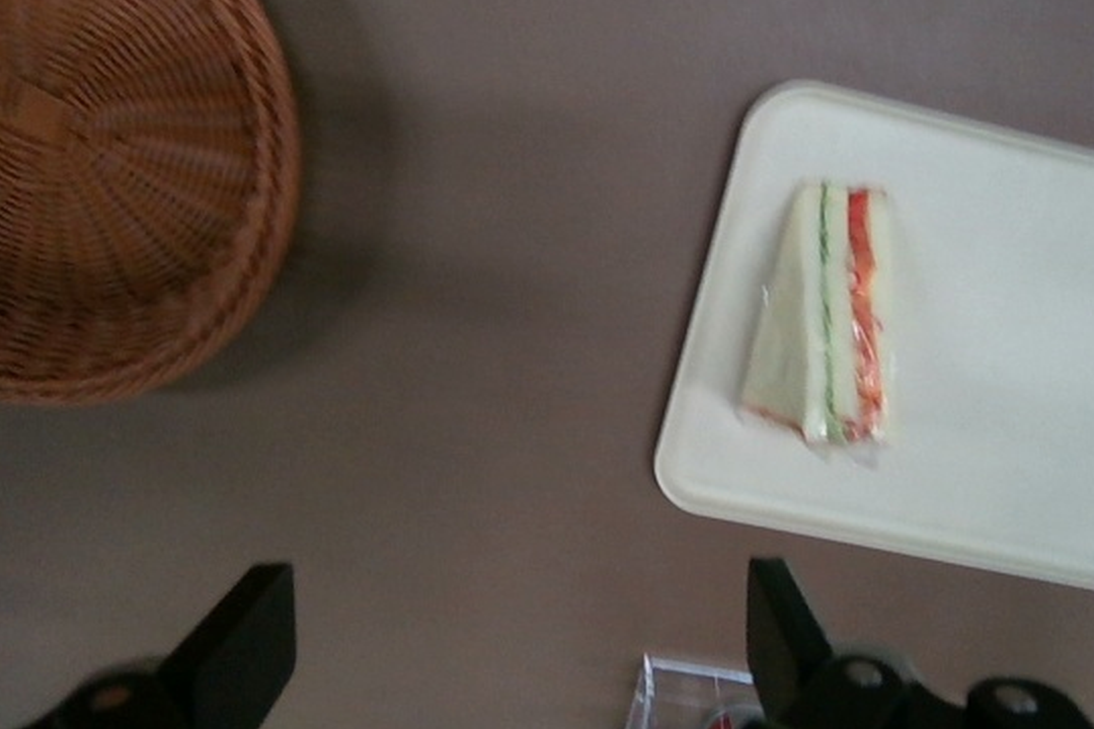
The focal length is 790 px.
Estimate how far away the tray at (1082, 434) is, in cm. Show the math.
Actual size ≈ 26.9 cm
Edge pixels: (940, 558), (1043, 140)
Apparent size = √((1043 - 940)² + (558 - 140)²) = 431 px
Depth = focal length · actual size / apparent size = 790 · 26.9 / 431 = 49.3 cm
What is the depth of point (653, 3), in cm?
41.2
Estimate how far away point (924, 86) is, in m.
0.424
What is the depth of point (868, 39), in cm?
41.8
